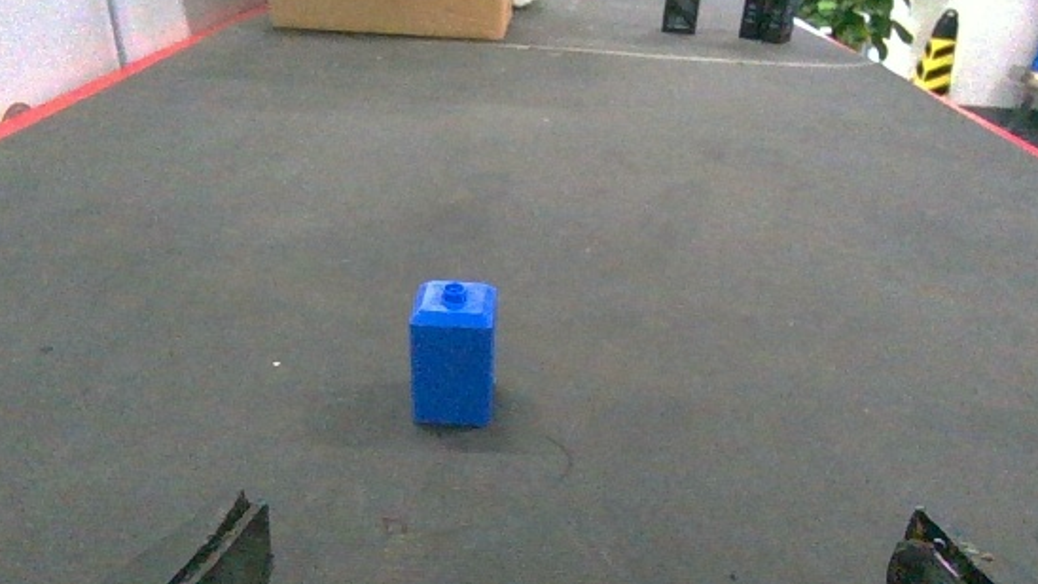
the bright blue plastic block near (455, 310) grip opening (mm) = 44
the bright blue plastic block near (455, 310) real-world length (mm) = 80
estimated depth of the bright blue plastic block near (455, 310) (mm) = 410
